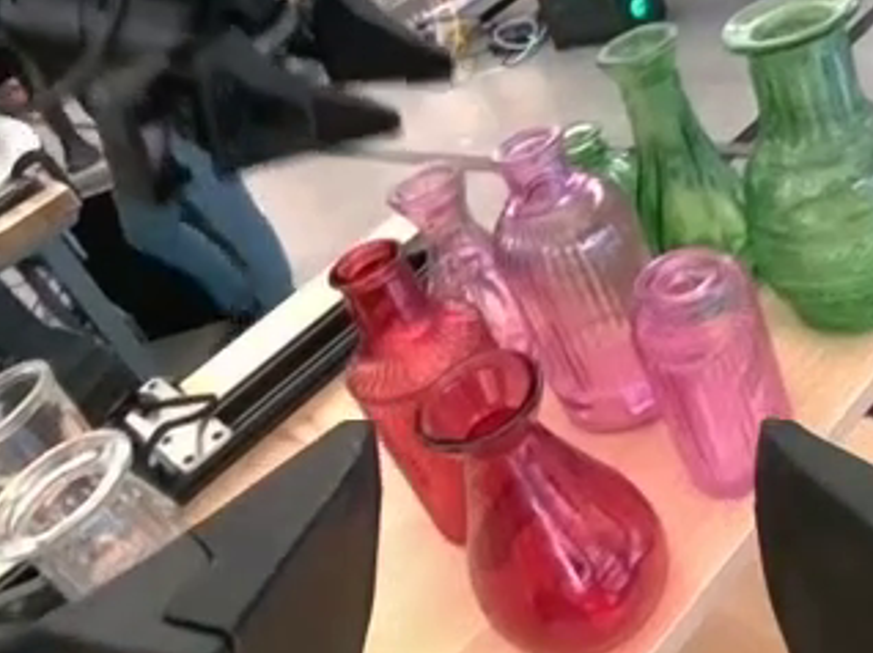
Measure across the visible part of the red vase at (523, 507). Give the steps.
Actual size ≈ 10.6 cm
Edge pixels: (428, 393), (630, 635)
Size in pixels = √((630 - 428)² + (635 - 393)²) = 315 px
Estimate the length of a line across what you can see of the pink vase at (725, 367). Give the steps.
Actual size ≈ 4.6 cm
Edge pixels: (656, 393), (773, 350)
Size in pixels = √((773 - 656)² + (393 - 350)²) = 125 px
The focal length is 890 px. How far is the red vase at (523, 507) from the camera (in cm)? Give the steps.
Distance from the camera = focal length × actual size / size in pixels = 890 × 10.6 / 315 = 29.9 cm
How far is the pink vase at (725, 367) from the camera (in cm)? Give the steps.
Distance from the camera = focal length × actual size / size in pixels = 890 × 4.6 / 125 = 32.8 cm
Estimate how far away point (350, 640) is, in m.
0.087
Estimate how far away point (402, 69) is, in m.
0.423
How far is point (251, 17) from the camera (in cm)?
38.4
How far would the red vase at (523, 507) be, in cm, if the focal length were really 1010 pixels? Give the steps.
Distance from the camera = focal length × actual size / size in pixels = 1010 × 10.6 / 315 = 34.0 cm
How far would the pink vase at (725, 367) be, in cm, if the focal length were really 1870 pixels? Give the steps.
Distance from the camera = focal length × actual size / size in pixels = 1870 × 4.6 / 125 = 68.8 cm
